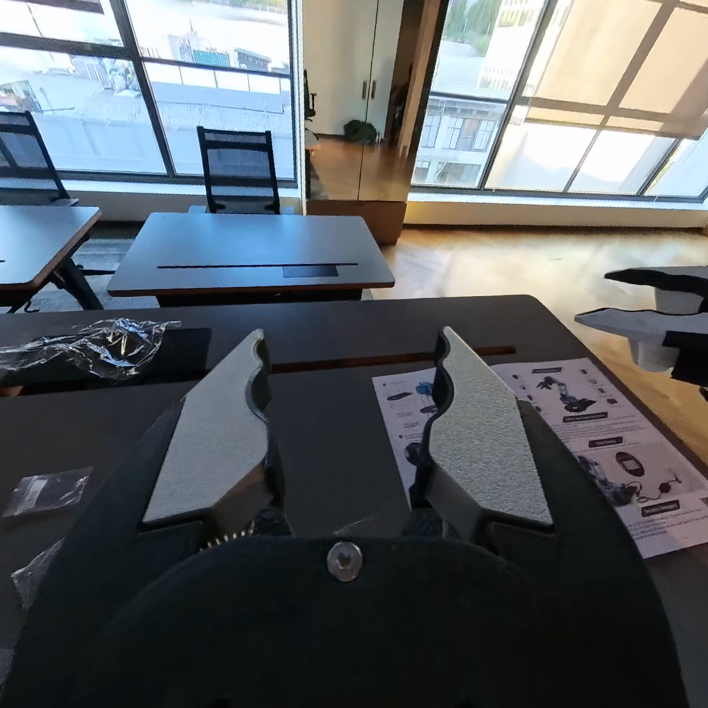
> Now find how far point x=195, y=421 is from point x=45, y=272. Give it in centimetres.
168.3 cm
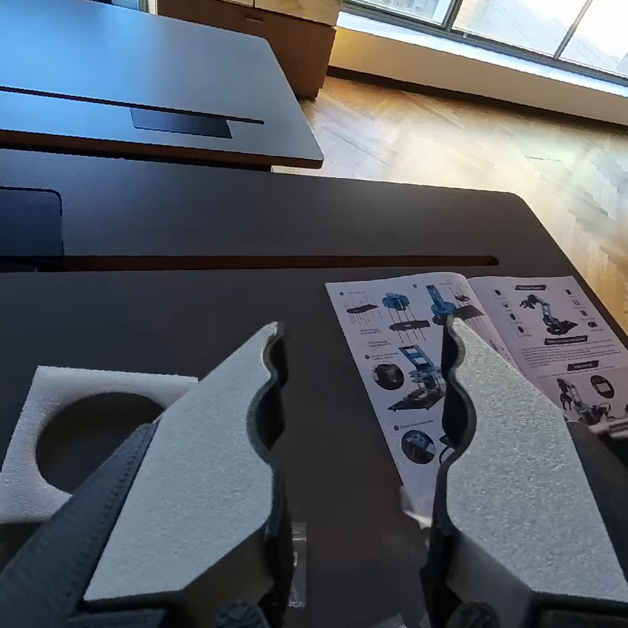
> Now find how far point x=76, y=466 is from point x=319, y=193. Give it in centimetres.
44.9 cm
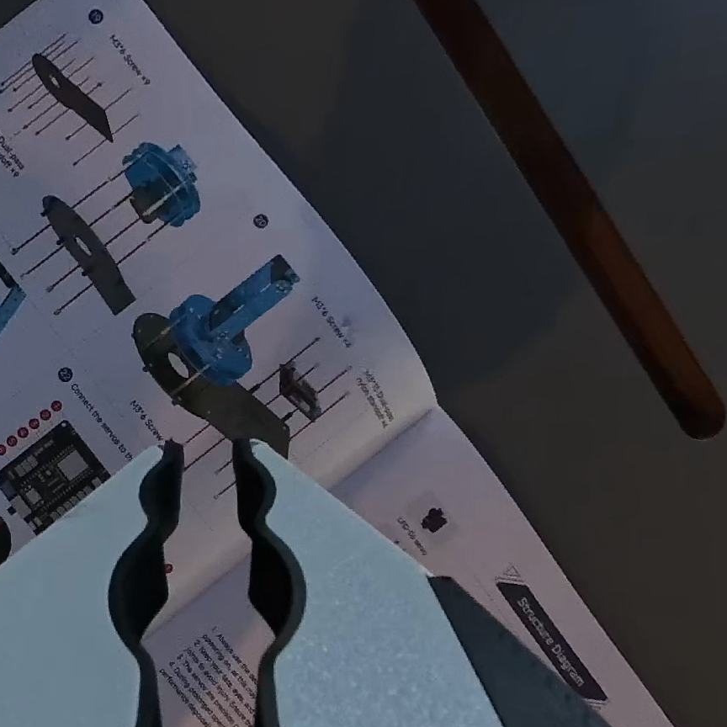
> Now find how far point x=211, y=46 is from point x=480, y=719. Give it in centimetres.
26.3 cm
